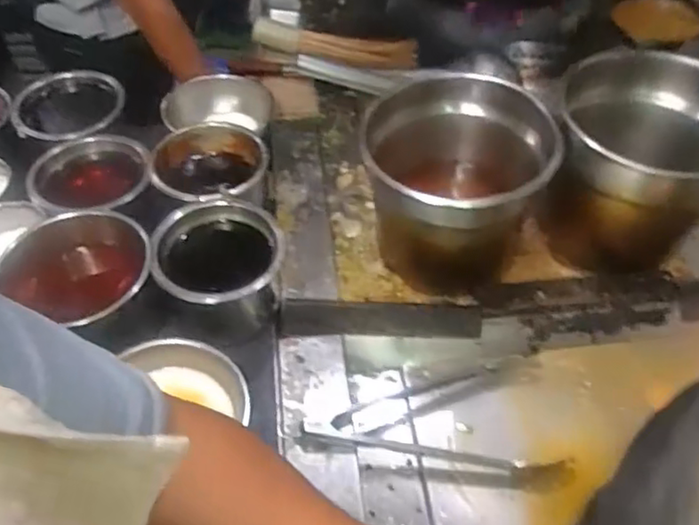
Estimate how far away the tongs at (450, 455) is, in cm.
70.0
